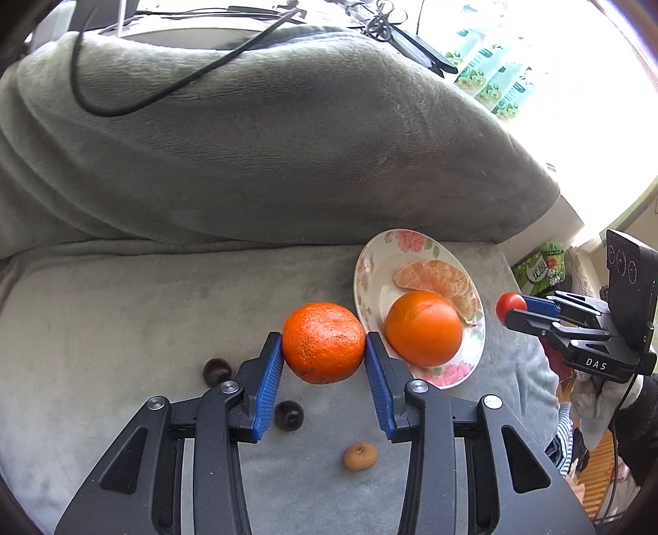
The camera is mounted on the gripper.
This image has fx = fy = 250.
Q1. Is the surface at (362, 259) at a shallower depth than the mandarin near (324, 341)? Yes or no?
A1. No

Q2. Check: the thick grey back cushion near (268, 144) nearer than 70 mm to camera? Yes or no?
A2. No

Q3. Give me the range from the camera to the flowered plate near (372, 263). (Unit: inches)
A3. The depth is 9.8 in.

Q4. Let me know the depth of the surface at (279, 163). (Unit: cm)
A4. Roughly 14.2 cm.

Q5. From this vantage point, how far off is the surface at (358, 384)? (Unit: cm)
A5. About 20.6 cm.

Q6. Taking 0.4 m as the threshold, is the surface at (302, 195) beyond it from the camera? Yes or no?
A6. No

